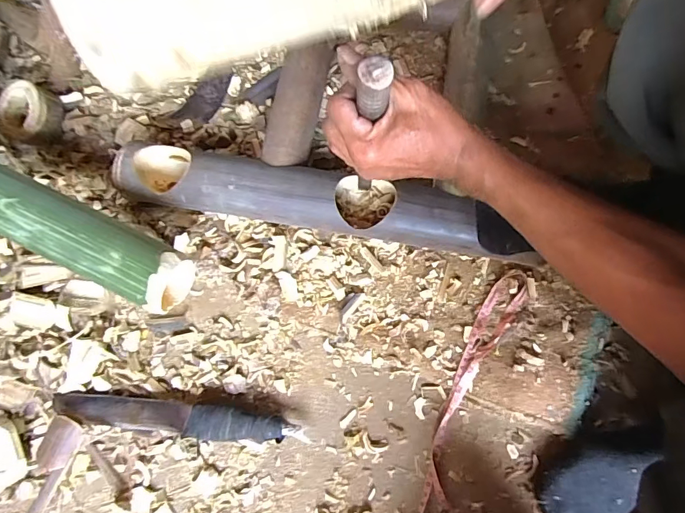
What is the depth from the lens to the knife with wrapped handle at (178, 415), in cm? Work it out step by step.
Opposite edges: (53, 404), (302, 433)
Actual span across the line of sight ~ 27.7 cm
Apparent span = sqrt((302 - 53)**2 + (433 - 404)**2) = 251 px
Focal length ~ 440 px
Depth = focal length * actual span / apparent span = 440 * 27.7 / 251 = 48.6 cm
